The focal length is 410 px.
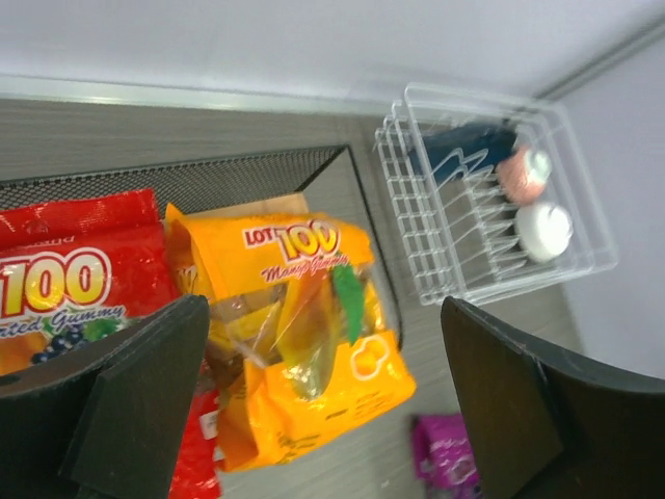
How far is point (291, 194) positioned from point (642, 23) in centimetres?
70.3

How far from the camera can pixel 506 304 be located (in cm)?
70.9

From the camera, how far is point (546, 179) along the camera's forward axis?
74.7 centimetres

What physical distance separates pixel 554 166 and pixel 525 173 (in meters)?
0.142

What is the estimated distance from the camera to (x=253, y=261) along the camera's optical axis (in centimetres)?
23.4

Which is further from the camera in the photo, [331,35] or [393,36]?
[393,36]

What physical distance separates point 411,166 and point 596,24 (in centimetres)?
37.8

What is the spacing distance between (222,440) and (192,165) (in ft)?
0.502

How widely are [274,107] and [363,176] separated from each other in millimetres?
163

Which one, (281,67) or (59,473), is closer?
(59,473)

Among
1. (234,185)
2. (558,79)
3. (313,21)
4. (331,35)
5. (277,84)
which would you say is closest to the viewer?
(234,185)

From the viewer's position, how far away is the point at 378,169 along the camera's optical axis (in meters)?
0.641

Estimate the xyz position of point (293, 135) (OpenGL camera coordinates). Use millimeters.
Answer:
(-57, 165, -579)

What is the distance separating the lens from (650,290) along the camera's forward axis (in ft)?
2.345

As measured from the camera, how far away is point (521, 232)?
2.381 feet

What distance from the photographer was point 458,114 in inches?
29.17

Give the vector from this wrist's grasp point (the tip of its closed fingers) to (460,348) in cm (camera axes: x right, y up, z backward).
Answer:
(4.3, -1.2, 2.4)

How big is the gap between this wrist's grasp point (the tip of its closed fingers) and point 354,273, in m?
0.123

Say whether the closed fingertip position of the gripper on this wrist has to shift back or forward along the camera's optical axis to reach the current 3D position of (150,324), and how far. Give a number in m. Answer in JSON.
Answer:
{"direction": "back", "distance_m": 0.041}

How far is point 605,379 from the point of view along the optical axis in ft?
0.231

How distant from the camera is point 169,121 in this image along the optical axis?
1.624 ft

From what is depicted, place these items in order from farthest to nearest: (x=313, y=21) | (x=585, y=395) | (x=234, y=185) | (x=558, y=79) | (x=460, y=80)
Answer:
(x=558, y=79), (x=460, y=80), (x=313, y=21), (x=234, y=185), (x=585, y=395)

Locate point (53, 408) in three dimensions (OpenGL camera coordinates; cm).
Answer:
(-4.5, -2.5, -6.4)

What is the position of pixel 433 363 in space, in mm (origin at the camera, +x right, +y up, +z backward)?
(146, -162, -593)

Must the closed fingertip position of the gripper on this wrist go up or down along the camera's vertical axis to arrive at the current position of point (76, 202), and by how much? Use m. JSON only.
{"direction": "up", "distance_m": 0.045}

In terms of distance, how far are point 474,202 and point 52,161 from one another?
2.037 ft

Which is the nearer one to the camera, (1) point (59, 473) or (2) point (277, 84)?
(1) point (59, 473)
